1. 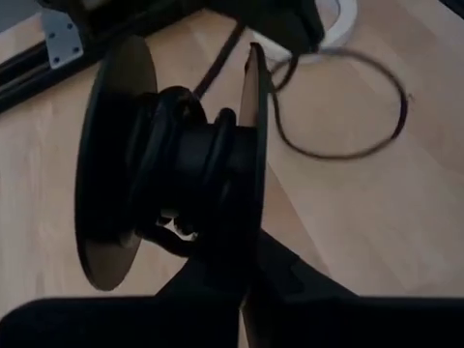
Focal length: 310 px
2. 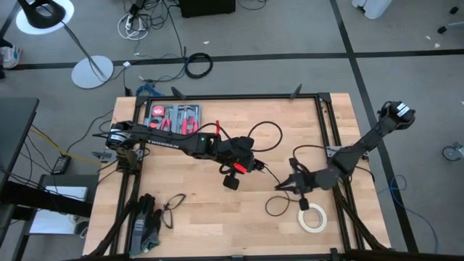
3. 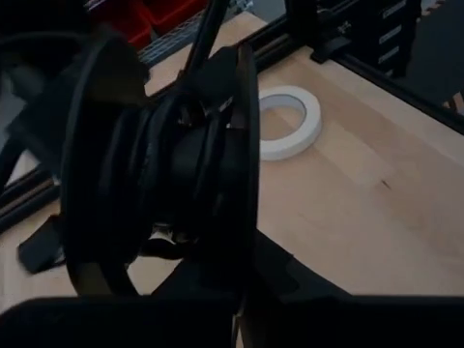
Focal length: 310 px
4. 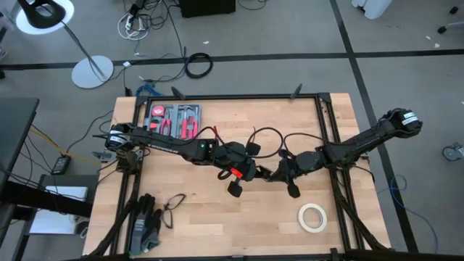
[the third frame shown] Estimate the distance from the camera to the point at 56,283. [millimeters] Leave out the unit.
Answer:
367
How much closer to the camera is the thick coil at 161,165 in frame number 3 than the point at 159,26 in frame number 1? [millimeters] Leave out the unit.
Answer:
327
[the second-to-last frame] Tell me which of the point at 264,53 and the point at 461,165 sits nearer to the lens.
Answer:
point at 461,165
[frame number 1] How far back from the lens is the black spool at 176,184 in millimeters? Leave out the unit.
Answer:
93
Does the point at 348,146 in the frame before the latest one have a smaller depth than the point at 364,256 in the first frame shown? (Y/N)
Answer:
N.
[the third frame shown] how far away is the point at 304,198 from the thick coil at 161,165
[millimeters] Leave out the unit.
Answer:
274
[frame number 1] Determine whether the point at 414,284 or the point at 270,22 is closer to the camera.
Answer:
point at 270,22
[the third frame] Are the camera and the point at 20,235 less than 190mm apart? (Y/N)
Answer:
N.
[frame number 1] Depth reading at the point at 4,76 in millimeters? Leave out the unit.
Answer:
429
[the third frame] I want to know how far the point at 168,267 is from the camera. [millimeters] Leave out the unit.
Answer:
343
